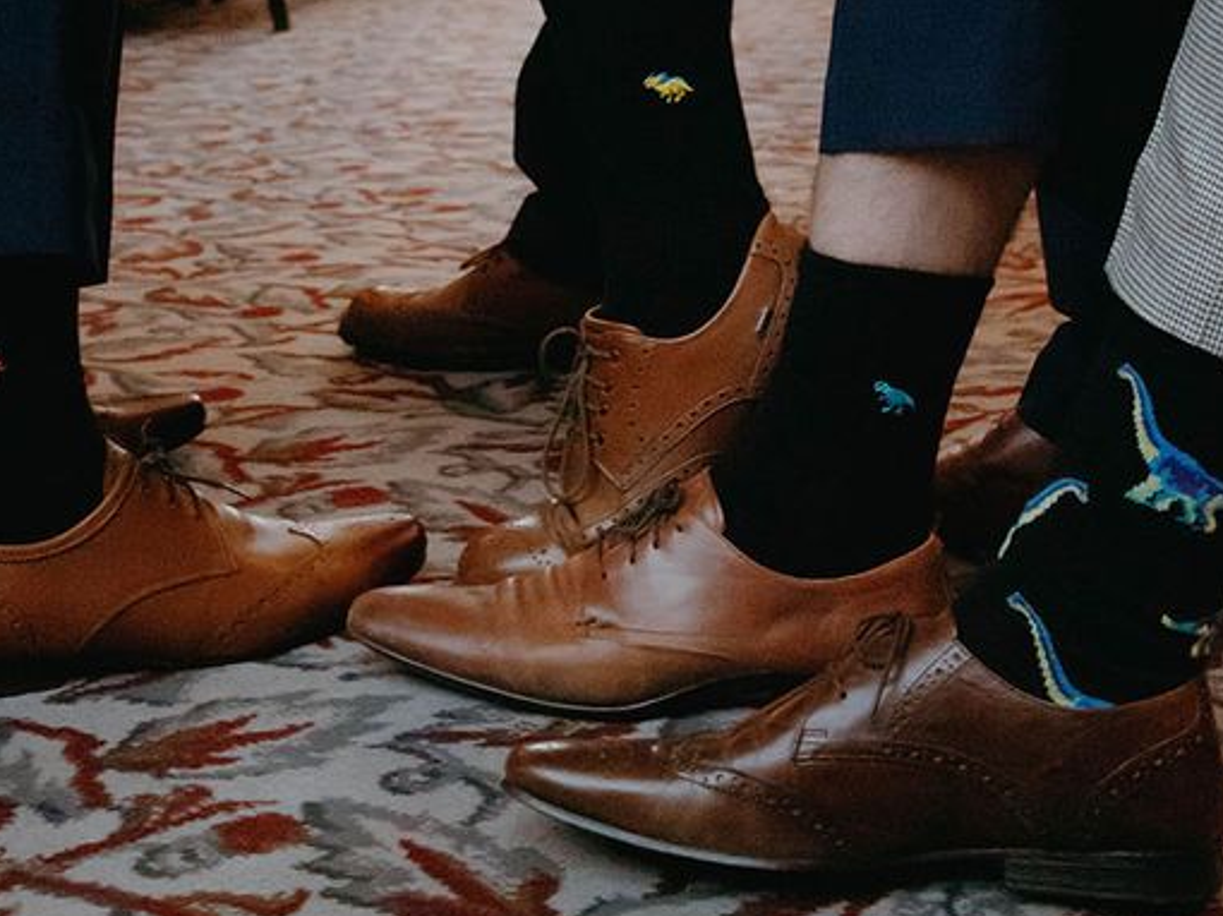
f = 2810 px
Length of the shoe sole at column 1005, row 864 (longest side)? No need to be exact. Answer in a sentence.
In real life, the shoe sole at column 1005, row 864 is about 11 inches long.
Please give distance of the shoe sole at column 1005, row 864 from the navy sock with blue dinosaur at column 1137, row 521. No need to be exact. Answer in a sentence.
The real-world distance between the shoe sole at column 1005, row 864 and the navy sock with blue dinosaur at column 1137, row 521 is approximately 7 inches.
